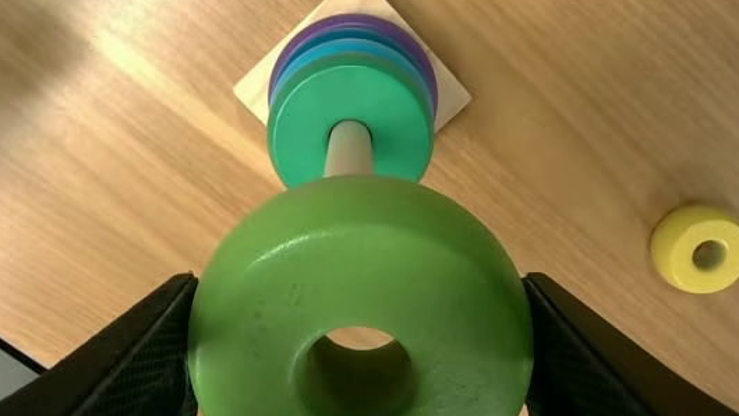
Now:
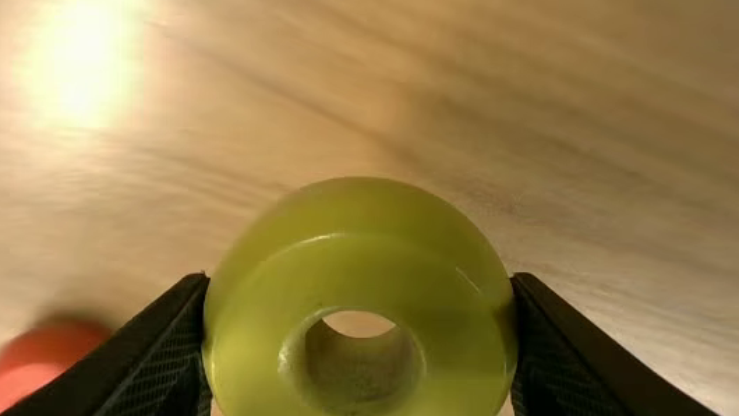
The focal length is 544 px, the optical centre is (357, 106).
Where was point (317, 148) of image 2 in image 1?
[638, 243]
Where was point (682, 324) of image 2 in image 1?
out of view
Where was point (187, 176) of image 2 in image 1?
[571, 234]
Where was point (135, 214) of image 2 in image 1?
[534, 243]
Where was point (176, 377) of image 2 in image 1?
on the gripper
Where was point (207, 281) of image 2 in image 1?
on the gripper
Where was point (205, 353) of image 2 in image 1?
on the gripper
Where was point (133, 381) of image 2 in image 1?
on the gripper
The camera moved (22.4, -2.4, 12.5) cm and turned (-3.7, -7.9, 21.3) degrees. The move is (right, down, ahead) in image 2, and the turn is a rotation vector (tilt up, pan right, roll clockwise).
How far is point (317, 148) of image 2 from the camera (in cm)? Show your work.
In image 1: (638, 243)
Lens distortion: small
Corrected for the turn = (638, 243) rotated by (3.7, 7.9, -21.3) degrees = (764, 83)
Shift in x = 764 - 317 = 447 px
Pixels from centre = 764 - 357 = 407 px
Depth = (focal length × move right - pixels from centre × move ahead) / shift = (544 × 22.4 - 407 × 12.5) / 447 = (12185.6 - 5087.5) / 447 = 7098.1 / 447 = 15.9 cm
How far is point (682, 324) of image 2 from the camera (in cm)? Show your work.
In image 1: out of view, so can't triangulate
Depth ≈ 17.1 cm
